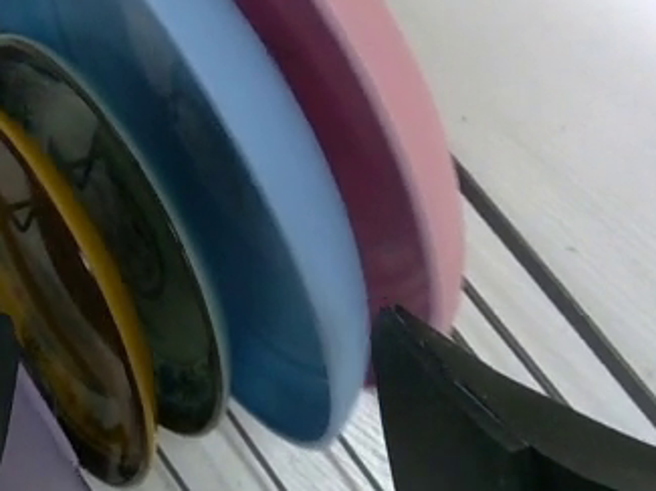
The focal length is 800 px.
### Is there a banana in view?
No, there isn't.

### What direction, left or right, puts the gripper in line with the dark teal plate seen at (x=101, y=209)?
left

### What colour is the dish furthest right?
The dish furthest right is pink.

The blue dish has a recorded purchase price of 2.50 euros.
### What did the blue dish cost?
The blue dish cost 2.50 euros.

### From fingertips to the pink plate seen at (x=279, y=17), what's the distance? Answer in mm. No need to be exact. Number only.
71

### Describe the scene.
Several plates or shallow dishes of different colours stand on edge in a row. Thin dark bars run beneath them over a pale surface. Parts of the gripper show along the bottom and left edges.

